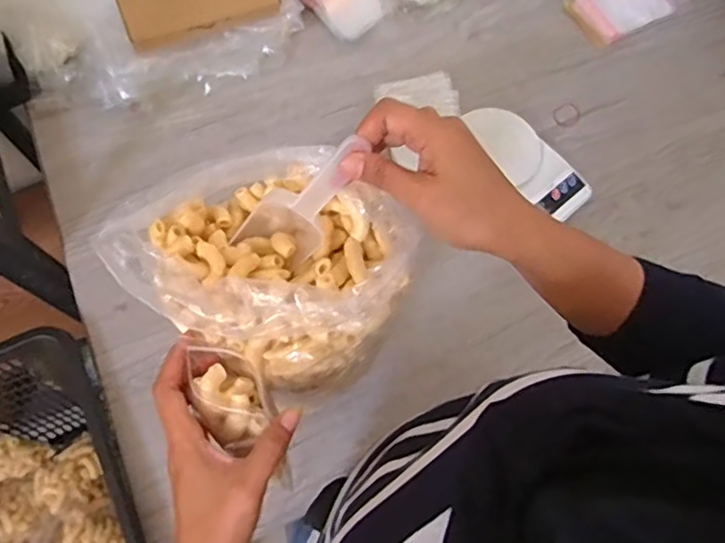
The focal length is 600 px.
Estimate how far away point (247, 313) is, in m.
0.382
